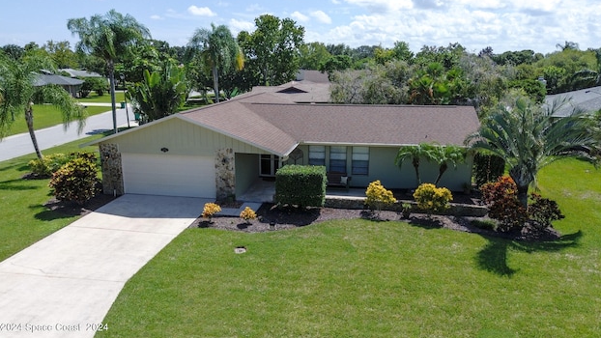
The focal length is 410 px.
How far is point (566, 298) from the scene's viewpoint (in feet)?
32.0

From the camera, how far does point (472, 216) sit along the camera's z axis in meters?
15.2

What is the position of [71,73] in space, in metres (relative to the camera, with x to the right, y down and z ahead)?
(-44.09, -18.37, 79.05)

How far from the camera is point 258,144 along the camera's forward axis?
50.6 feet

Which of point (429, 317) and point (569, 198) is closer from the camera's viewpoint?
point (429, 317)

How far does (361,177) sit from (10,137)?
28.1m

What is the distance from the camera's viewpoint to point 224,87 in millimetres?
58339

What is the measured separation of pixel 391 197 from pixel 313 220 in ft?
10.3

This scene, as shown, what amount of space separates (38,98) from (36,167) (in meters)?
3.30

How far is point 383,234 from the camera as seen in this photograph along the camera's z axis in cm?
1329

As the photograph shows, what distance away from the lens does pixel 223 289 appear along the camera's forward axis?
9903 millimetres

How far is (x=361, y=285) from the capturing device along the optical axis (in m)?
10.1

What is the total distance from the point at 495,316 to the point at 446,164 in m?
8.78

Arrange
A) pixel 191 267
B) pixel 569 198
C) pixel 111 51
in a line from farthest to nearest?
pixel 111 51 → pixel 569 198 → pixel 191 267

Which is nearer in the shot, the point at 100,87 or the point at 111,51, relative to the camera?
the point at 111,51

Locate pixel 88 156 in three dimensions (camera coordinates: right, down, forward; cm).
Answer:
(-990, -56, 1912)

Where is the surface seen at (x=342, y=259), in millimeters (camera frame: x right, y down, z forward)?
(1184, 2544, 11513)

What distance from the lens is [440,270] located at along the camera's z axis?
11.0 m

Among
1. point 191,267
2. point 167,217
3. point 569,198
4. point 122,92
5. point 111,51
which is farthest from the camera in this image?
point 122,92

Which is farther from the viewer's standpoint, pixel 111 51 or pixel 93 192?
pixel 111 51

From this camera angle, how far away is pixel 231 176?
16.2m

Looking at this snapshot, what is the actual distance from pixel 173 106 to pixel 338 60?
5811 centimetres

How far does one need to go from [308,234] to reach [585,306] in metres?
7.47
